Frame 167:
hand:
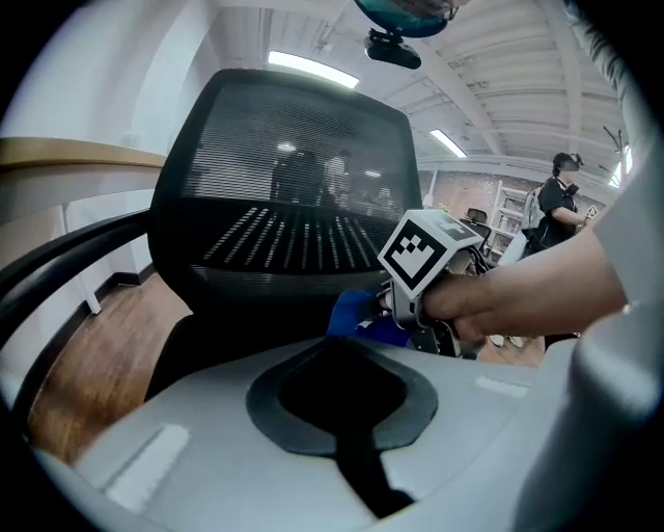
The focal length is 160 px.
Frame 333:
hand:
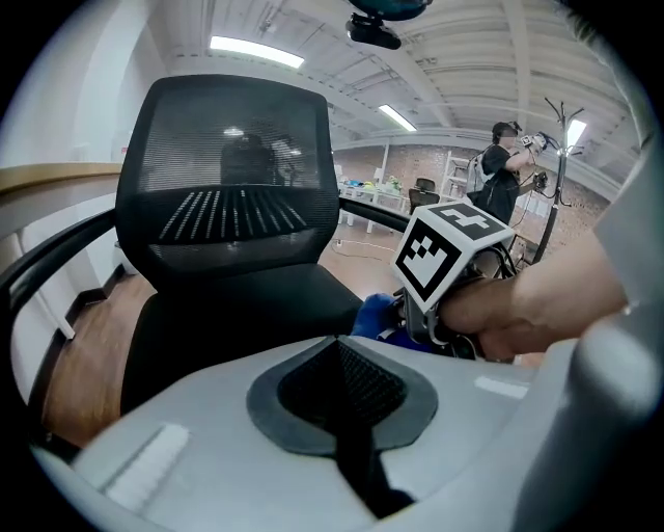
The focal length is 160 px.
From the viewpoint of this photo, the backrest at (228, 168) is 261 mm away.
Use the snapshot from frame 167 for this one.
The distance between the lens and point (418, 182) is 306 mm.
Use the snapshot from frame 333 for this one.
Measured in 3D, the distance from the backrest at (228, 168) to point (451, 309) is 421 mm.
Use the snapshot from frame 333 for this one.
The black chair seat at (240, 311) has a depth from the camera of 280 mm.
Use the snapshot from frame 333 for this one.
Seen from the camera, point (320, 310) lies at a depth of 324 mm.
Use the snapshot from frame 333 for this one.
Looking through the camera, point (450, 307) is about 104 mm away.
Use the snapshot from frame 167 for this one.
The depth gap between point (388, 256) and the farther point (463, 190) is 3155 mm.
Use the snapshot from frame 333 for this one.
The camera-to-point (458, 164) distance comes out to 2725 mm.
